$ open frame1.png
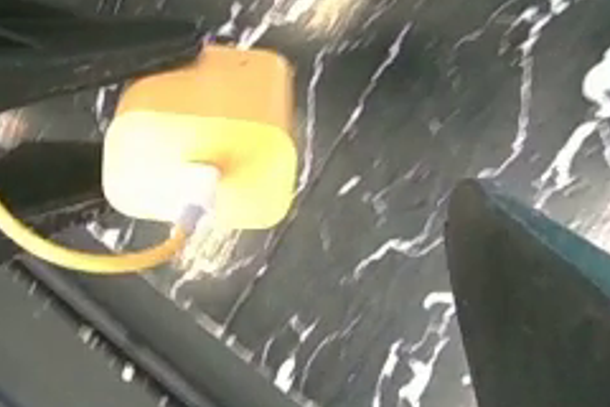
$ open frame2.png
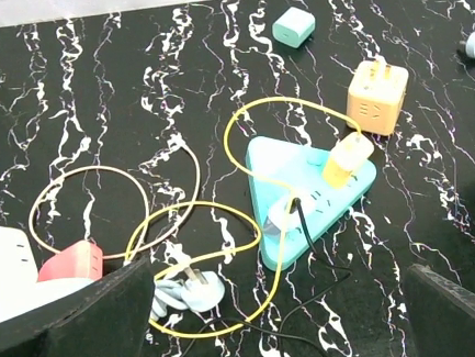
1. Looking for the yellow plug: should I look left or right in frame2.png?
Right
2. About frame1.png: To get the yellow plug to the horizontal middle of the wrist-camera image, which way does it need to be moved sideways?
Right
